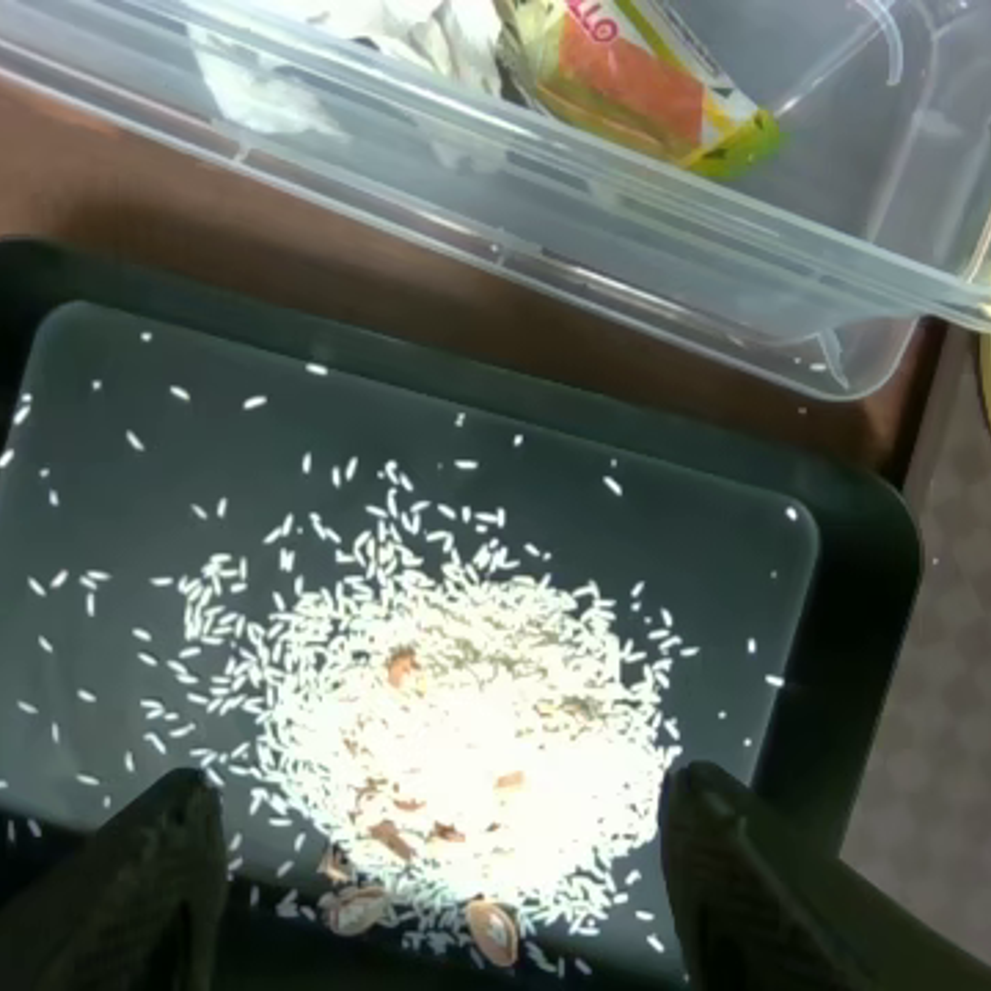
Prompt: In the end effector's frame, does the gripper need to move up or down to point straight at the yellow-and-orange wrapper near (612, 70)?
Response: Up

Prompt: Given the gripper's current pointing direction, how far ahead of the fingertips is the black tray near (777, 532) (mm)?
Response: Approximately 169 millimetres

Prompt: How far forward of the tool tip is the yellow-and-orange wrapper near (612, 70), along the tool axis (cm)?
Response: Approximately 20.9 centimetres

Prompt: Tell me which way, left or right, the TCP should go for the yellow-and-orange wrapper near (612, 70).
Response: Right

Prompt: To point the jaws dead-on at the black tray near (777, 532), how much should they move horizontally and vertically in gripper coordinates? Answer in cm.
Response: Right by 10.5 centimetres and down by 5.7 centimetres

